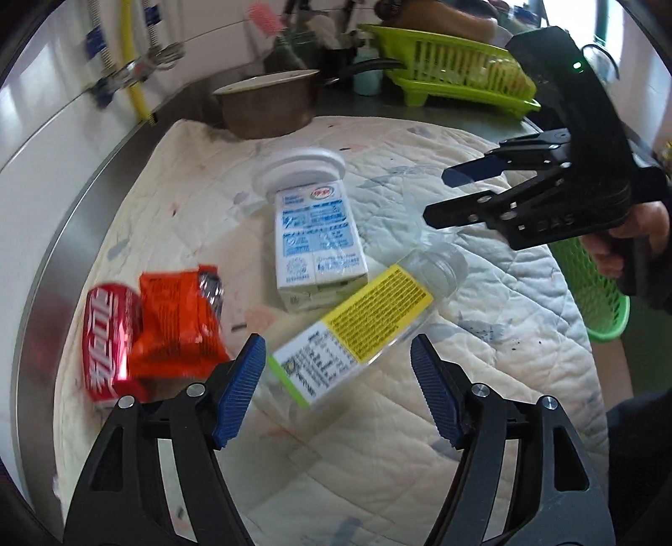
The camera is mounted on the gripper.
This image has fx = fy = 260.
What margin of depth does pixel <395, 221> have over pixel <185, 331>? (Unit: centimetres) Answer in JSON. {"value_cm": 9.1}
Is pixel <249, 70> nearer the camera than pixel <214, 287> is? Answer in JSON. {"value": false}
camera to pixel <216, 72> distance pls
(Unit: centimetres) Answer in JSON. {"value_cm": 38.8}
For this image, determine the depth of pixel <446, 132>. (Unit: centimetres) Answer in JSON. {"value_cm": 36.2}
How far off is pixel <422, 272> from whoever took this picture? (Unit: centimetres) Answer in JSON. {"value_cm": 16.6}
